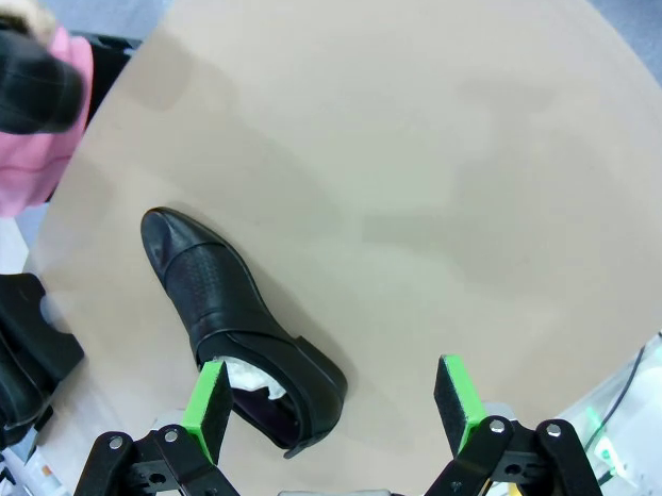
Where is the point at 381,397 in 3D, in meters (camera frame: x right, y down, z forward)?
(0.050, 0.146, 0.358)

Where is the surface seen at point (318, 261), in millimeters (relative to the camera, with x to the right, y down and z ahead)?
(-11, 12, 353)

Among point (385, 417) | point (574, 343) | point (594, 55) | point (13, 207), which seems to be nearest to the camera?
point (594, 55)

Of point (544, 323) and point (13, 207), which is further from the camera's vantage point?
point (13, 207)

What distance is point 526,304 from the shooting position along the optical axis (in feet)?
1.006

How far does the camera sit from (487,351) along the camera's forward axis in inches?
12.69

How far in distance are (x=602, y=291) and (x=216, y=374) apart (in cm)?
32.4

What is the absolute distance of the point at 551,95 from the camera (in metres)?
0.272

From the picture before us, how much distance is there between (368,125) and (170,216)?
0.678 feet

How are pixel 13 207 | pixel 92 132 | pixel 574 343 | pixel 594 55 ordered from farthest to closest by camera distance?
pixel 13 207
pixel 92 132
pixel 574 343
pixel 594 55

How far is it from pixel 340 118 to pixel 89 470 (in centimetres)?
31.3

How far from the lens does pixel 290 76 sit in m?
0.331

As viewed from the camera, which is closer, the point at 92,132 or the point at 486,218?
the point at 486,218

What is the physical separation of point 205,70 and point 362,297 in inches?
10.80

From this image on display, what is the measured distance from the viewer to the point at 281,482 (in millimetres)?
414

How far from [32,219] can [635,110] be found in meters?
2.607

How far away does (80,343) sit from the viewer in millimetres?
477

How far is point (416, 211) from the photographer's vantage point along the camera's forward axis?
12.66 inches

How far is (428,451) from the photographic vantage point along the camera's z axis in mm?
354

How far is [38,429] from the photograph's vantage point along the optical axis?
0.494m

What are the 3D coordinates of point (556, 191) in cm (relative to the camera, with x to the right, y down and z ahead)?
(18.9, -4.9, 28.5)

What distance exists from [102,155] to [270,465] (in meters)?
0.429
